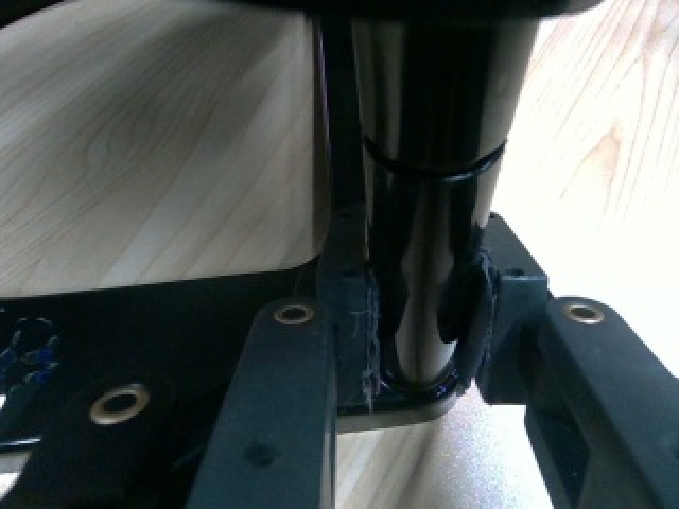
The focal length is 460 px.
In this photo, does the glossy black post seen at (431,128) lie less than 3 centimeters from the point the shot was taken from? No.
How far away does point (427,323) sit from the point where this was shot? In cm, please. 8.1 centimeters.
Point (228,90) or point (518,433): which one is farther away from the camera? Point (228,90).
